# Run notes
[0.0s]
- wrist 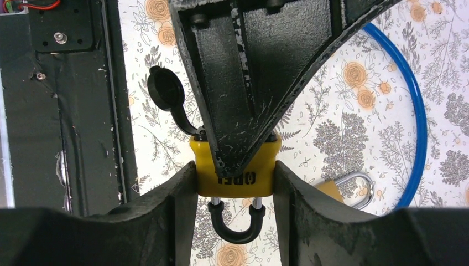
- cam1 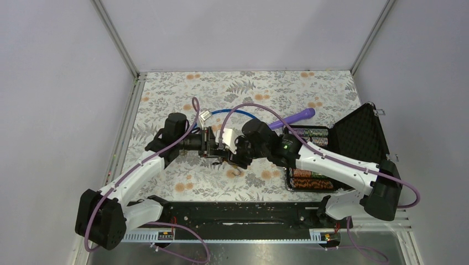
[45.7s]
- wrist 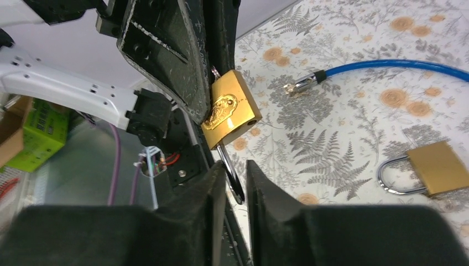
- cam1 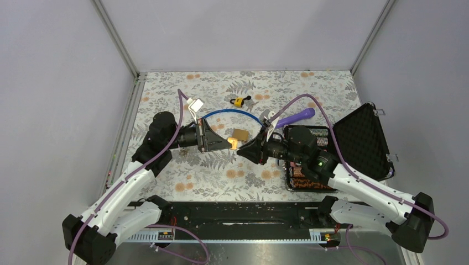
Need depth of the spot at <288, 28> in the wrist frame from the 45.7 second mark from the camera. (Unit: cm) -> 59
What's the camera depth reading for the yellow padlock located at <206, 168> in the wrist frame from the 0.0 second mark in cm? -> 13
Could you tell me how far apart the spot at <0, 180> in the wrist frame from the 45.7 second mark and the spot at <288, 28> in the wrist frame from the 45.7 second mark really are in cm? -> 106
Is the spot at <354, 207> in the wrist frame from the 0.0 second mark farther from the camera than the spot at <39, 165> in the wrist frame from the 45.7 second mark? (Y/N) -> N
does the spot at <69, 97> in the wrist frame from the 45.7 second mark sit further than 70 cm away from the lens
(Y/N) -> N
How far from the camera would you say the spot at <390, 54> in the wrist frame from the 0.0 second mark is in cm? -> 38
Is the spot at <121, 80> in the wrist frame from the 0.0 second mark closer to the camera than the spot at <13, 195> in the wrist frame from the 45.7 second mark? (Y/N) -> Y
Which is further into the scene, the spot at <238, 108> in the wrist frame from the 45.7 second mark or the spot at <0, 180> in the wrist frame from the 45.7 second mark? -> spot at <0, 180> in the wrist frame from the 45.7 second mark
